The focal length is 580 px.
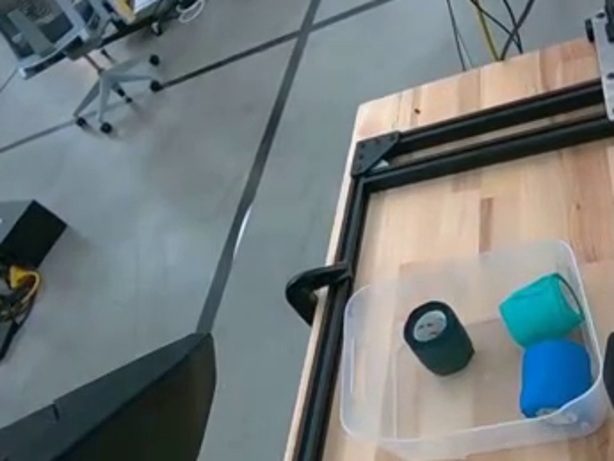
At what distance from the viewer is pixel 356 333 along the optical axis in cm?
56.4

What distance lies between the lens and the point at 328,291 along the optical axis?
2.048ft

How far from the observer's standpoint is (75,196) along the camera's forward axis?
3216 mm

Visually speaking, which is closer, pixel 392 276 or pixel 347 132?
pixel 392 276

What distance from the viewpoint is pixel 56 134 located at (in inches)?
153.99

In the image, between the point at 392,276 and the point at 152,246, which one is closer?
the point at 392,276

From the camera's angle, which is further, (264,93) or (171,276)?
(264,93)

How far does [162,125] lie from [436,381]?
2.924m

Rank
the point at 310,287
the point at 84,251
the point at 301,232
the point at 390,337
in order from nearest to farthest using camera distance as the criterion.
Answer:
the point at 390,337 < the point at 310,287 < the point at 301,232 < the point at 84,251

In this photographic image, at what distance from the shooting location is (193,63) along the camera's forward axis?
3.492 m

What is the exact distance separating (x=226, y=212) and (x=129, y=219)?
62.2 cm

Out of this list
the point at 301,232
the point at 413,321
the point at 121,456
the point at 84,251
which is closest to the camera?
the point at 121,456

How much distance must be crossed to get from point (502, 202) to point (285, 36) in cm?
271.6

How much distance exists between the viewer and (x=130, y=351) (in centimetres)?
218.1

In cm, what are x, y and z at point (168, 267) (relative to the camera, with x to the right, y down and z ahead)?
(-55.4, 15.3, 238.1)

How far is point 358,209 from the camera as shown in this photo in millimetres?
684

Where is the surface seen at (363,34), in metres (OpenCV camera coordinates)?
(0.269, -0.908, 2.695)

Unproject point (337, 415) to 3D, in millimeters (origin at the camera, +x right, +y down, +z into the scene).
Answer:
(28, 171, 526)

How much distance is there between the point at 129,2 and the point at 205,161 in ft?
5.571

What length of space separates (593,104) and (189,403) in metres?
0.614

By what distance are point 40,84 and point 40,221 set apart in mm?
2182

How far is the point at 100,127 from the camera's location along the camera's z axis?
353.5cm

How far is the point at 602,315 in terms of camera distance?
45.6 centimetres
